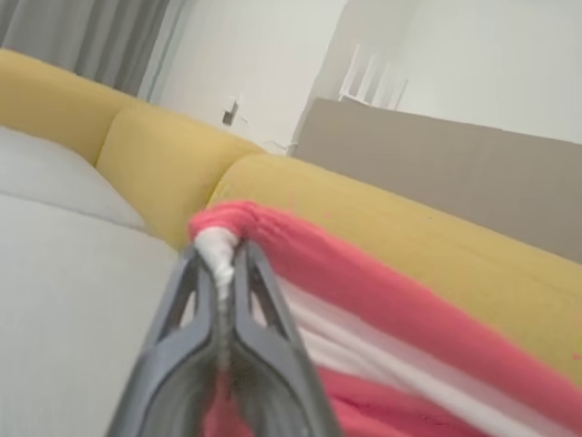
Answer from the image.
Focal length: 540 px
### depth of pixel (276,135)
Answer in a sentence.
Looking through the camera, pixel (276,135) is about 1.86m away.

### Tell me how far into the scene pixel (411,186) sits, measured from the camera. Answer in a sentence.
The distance between the lens and pixel (411,186) is 1.34m.

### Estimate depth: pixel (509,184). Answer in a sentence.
In this image, the depth of pixel (509,184) is roughly 1.14m.

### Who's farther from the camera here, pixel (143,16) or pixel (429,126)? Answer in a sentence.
As for pixel (143,16) and pixel (429,126), the farther away is pixel (143,16).

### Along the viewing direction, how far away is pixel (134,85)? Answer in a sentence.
Pixel (134,85) has a depth from the camera of 3.29m.

